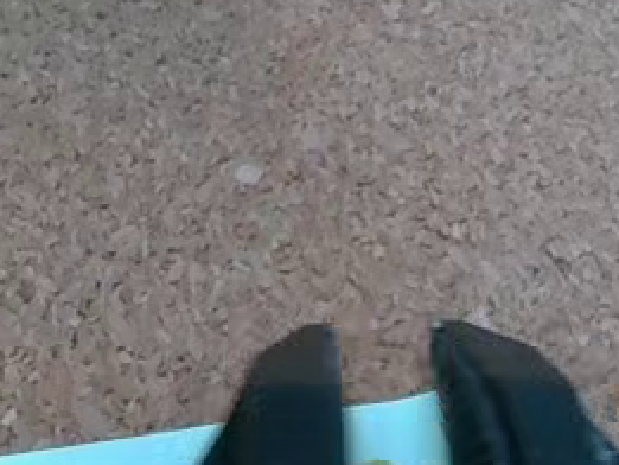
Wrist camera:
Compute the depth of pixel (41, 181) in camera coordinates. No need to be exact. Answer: It's roughly 0.11m from the lens.
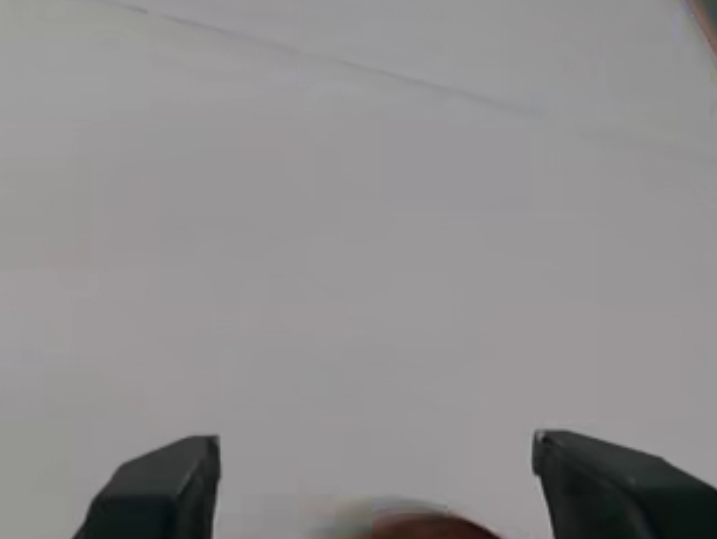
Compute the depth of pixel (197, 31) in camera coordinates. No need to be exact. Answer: It's roughly 0.28m from the lens.
